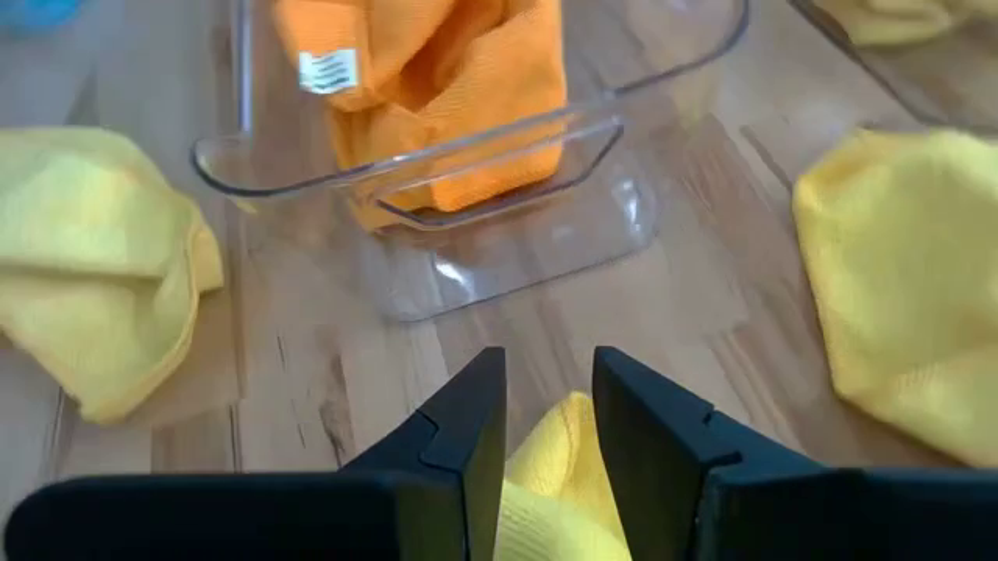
Nudging the yellow towel at (109,248) so it sits nearer the image's vertical centre line means moving it which way, left or right?
1. right
2. left
1

To centre the yellow towel at (109,248) in the photo, should the yellow towel at (109,248) be slid left or right, as seen from the camera?
1. right
2. left
1

